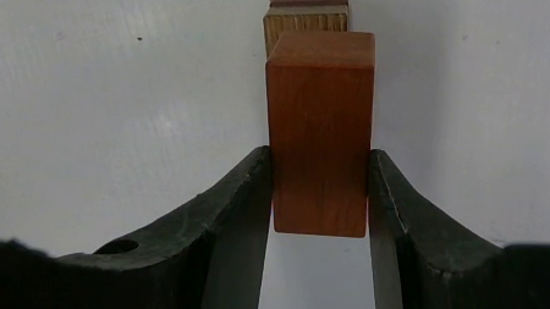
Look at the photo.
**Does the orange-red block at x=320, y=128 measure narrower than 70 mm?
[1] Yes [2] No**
[1]

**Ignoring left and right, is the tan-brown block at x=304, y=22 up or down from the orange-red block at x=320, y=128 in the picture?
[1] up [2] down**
[1]

